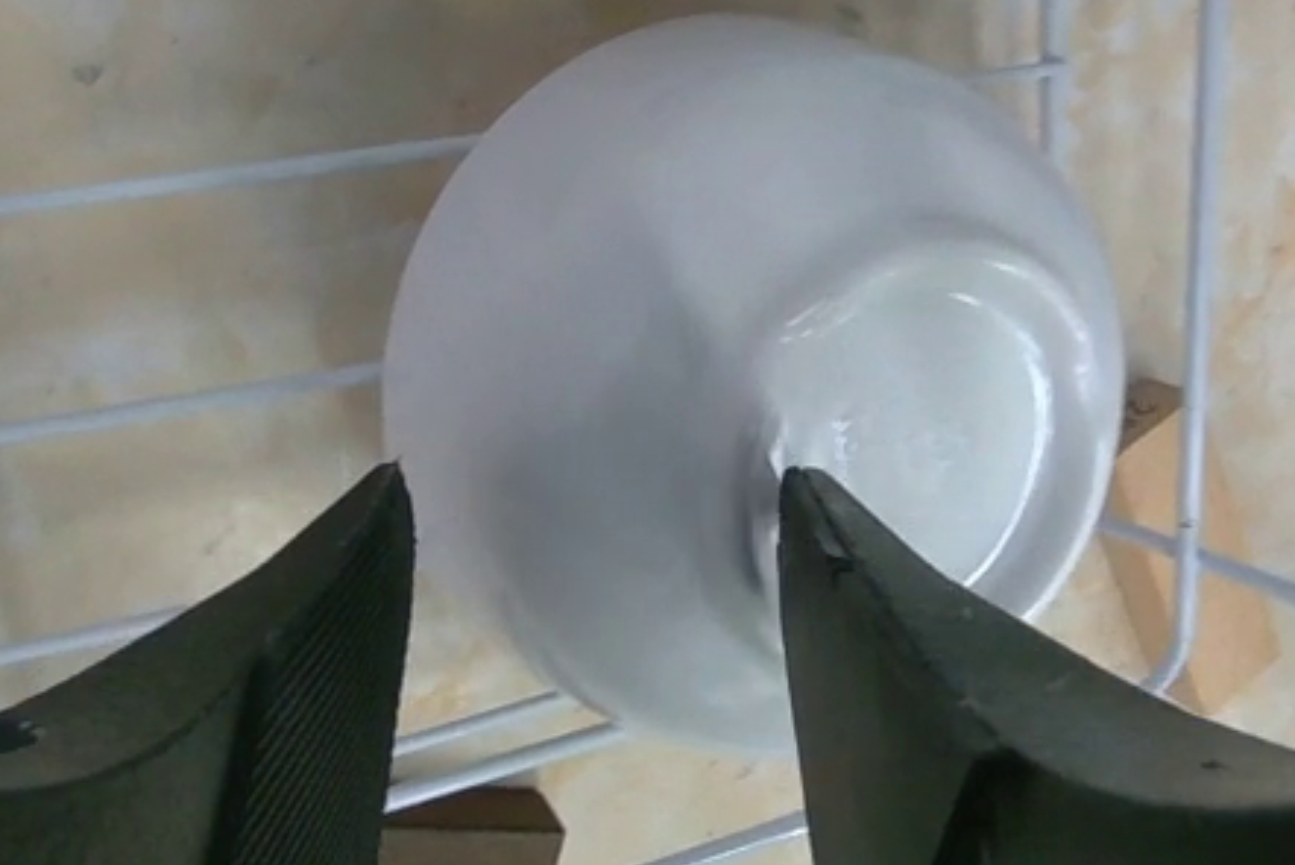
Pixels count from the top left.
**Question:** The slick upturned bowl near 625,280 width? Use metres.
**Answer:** 0.096

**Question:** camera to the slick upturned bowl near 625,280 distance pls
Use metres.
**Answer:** 0.147

